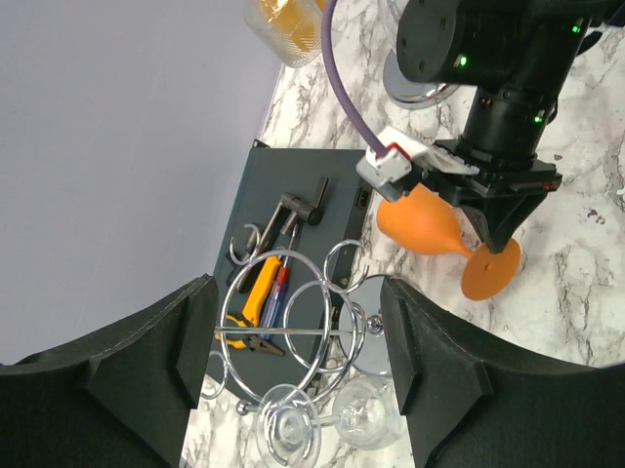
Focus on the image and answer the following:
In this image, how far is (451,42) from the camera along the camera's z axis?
0.221m

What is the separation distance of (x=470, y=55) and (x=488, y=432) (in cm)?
23.0

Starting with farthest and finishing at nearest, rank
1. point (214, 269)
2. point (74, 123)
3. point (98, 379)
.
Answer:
1. point (214, 269)
2. point (74, 123)
3. point (98, 379)

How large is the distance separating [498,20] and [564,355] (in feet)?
1.159

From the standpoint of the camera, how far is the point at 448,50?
0.223 metres

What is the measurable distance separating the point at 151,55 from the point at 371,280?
0.531 meters

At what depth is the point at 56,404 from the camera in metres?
0.058

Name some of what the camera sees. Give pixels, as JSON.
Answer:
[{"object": "clear glass", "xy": [381, 414]}, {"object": "chrome wire rack", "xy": [294, 312]}]

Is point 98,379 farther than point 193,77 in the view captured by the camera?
No

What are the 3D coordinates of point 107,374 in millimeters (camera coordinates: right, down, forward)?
(-39, 26, 72)

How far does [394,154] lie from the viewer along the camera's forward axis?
26.7cm

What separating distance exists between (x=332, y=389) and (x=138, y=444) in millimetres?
527

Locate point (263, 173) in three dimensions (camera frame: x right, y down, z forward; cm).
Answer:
(-10.0, -12.5, 72.9)

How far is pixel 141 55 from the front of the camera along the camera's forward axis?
639mm

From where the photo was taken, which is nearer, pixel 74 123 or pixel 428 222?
pixel 428 222

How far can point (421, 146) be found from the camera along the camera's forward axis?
10.64 inches

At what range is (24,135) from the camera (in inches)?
21.50

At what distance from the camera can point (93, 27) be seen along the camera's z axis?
1.914 ft
